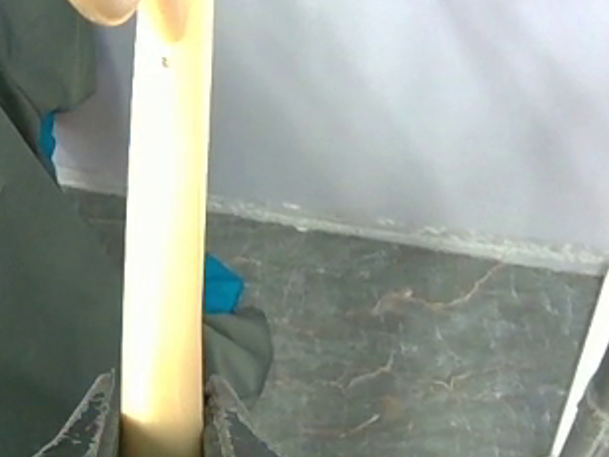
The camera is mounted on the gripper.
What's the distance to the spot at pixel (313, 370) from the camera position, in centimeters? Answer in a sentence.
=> From where the picture was taken, the spot at pixel (313, 370) is about 61.8 centimetres away.
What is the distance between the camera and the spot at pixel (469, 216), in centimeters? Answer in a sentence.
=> The spot at pixel (469, 216) is at a depth of 62.1 centimetres.
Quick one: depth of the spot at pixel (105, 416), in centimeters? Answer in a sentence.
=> The distance from the camera to the spot at pixel (105, 416) is 11.3 centimetres.
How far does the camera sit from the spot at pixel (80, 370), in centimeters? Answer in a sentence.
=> The photo places the spot at pixel (80, 370) at a depth of 45.7 centimetres.
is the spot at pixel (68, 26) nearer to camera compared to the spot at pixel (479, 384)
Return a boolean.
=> true
